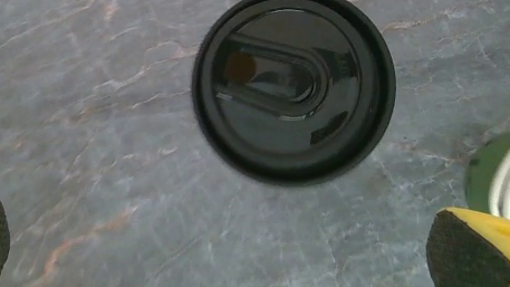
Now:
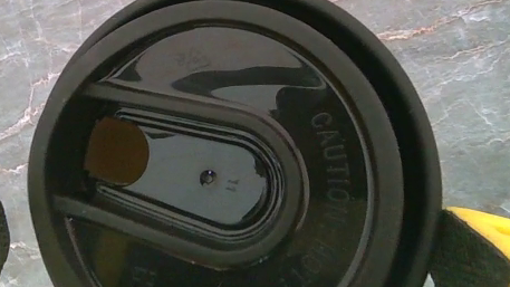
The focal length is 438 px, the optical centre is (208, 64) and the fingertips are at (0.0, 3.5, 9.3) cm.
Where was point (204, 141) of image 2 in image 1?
[284, 63]
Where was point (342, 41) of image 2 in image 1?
[356, 26]
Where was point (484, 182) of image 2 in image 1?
[453, 125]
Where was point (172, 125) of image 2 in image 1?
[267, 55]
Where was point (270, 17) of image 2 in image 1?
[320, 8]
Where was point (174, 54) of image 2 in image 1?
[270, 23]
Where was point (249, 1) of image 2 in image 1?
[309, 0]
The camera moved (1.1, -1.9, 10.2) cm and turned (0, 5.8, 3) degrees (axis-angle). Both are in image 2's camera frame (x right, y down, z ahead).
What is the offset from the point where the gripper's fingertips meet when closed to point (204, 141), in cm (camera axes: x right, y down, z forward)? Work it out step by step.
Same point in image 1: (284, 63)
Lens distortion: small
With the camera's turn undone = (284, 63) rotated by (0, -5.8, -3) degrees = (239, 60)
Disparity in y = 60 - 141 = -81 px
Pixels from centre = 60 - 64 = -4 px
Depth = (focal length * move down - pixels from centre * move ahead) / disparity = (438 * (-1.9) - (-4) * 10.2) / (-81) = (-832.2 - (-40.8)) / (-81) = -791.4 / (-81) = 9.8 cm
Right of the camera = (x - centre x) * depth / focal length = (204 - 208) * 9.8 / 438 = -0.1 cm
Down from the camera = (y - centre y) * depth / focal length = (141 - 64) * 9.8 / 438 = 1.7 cm
From the fingertips = (right, down, depth) - fingertips = (-0.1, 1.7, 9.8) - (0.0, 3.5, 9.3) = (-0.1, -1.8, 0.5) cm
Between the fingers? maybe
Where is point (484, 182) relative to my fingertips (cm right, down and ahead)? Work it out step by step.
Same point in image 1: (453, 125)
Lens distortion: small
With the camera's turn undone = (453, 125) rotated by (0, -5.8, -3) degrees = (400, 111)
Disparity in x = 400 - 484 = -84 px
Pixels from centre = 400 - 208 = 192 px
Depth = (focal length * move right - pixels from centre * move ahead) / disparity = (438 * 1.1 - 192 * 10.2) / (-84) = (481.8 - 1958.4) / (-84) = -1476.6 / (-84) = 17.6 cm
Right of the camera = (x - centre x) * depth / focal length = (484 - 208) * 17.6 / 438 = 11.1 cm
Down from the camera = (y - centre y) * depth / focal length = (182 - 64) * 17.6 / 438 = 4.7 cm
From the fingertips = (right, down, depth) - fingertips = (11.1, 4.7, 17.6) - (0.0, 3.5, 9.3) = (11.1, 1.2, 8.3) cm
Between the fingers? no
